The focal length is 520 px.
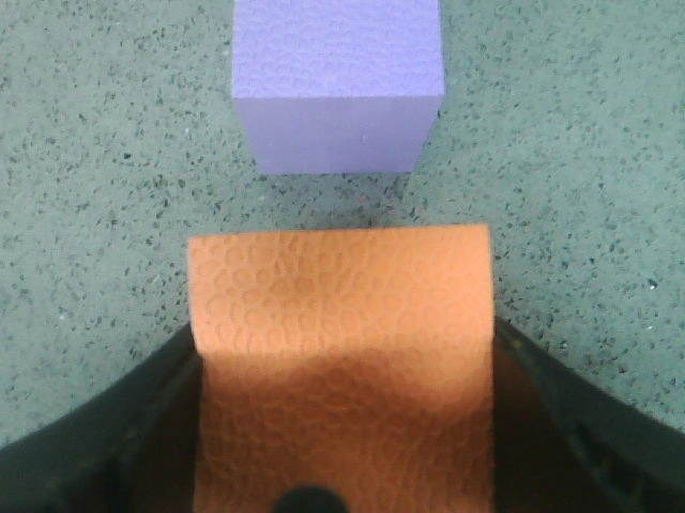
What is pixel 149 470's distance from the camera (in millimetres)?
77

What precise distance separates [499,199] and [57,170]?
16.9cm

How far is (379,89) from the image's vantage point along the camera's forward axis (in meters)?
0.15

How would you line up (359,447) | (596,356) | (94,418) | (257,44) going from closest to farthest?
(94,418) < (359,447) < (257,44) < (596,356)

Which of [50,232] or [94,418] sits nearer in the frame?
[94,418]

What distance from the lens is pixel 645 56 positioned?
0.22 metres

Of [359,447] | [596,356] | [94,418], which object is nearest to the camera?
[94,418]

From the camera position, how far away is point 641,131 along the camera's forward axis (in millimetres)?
209

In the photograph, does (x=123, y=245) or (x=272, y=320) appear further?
(x=123, y=245)

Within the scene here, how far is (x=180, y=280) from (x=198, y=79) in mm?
82

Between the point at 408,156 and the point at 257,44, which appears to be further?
the point at 408,156

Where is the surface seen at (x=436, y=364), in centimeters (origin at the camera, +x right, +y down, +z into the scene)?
(1.8, 2.6, 10.3)

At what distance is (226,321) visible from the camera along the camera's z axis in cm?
10.2

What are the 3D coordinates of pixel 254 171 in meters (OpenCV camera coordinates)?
(-0.035, -0.024, 0.203)

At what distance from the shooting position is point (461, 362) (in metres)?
0.10

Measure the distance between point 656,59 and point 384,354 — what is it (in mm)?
192

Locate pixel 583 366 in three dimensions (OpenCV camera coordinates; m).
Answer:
(0.084, 0.047, 0.186)

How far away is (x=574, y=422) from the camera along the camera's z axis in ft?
0.25

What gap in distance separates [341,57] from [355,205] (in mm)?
64

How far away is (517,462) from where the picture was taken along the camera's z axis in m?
0.09

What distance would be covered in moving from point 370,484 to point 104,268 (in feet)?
0.44

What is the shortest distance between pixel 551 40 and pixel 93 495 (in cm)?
22.4

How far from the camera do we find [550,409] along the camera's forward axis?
0.08 meters
